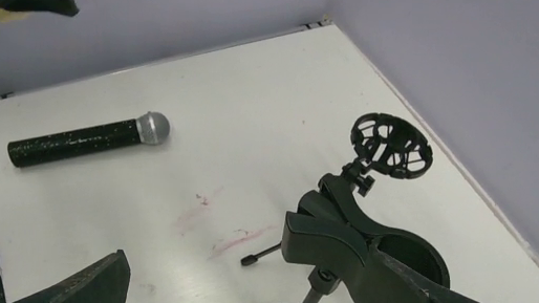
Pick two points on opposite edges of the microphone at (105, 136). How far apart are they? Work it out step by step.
Actual size ≈ 23.2 cm
Edge pixels: (9, 152), (169, 126)
Apparent size = √((169 − 9)² + (152 − 126)²) = 162 px
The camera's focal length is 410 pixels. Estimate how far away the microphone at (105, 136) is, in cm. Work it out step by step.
Distance from the camera = focal length × actual size ÷ apparent size = 410 × 23.2 ÷ 162 = 58.7 cm
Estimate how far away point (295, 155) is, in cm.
67.8
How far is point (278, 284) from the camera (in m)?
0.560
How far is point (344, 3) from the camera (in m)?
0.850
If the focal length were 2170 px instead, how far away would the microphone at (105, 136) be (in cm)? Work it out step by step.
Distance from the camera = focal length × actual size ÷ apparent size = 2170 × 23.2 ÷ 162 = 310.8 cm
